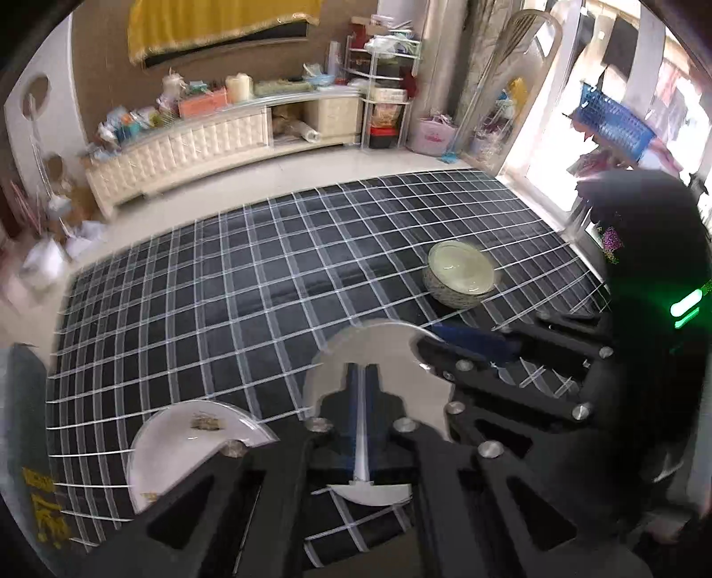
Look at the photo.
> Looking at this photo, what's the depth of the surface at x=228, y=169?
It's about 1350 mm away.
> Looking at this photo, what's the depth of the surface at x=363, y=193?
It's about 524 mm away.
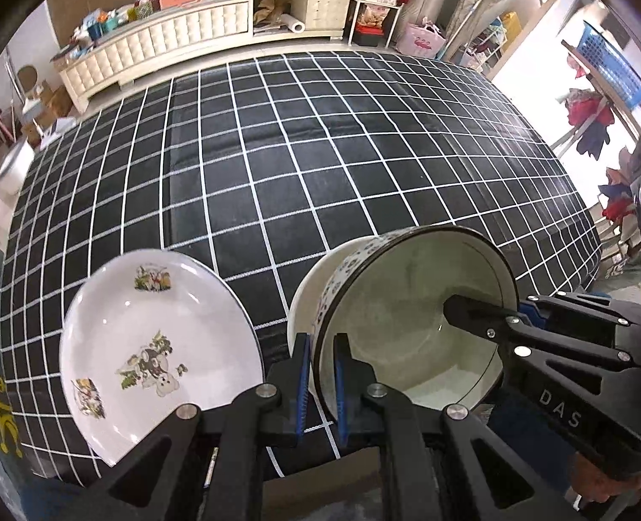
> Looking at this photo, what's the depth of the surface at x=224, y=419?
It's about 64 mm away.
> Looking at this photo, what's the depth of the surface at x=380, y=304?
It's about 135 mm away.
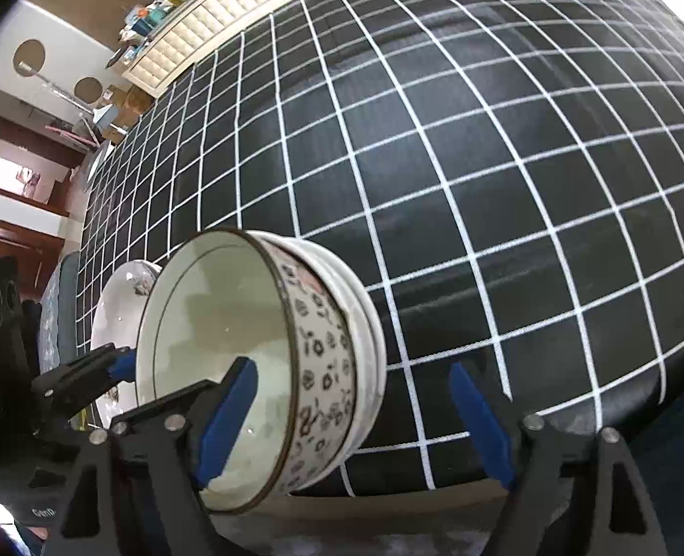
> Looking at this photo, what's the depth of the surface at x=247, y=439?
It's about 116 mm away.
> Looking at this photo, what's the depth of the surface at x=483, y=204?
It's about 147 mm away.
